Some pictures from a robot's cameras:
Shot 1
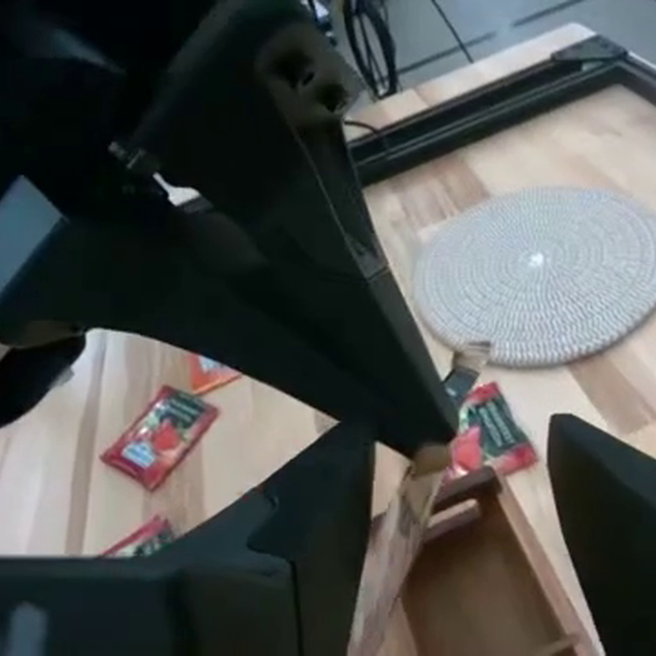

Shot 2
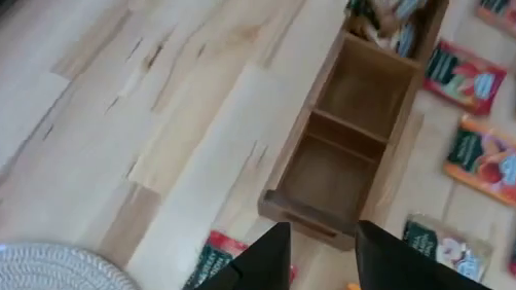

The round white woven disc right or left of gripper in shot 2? left
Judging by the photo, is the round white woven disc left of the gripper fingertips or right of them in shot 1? right
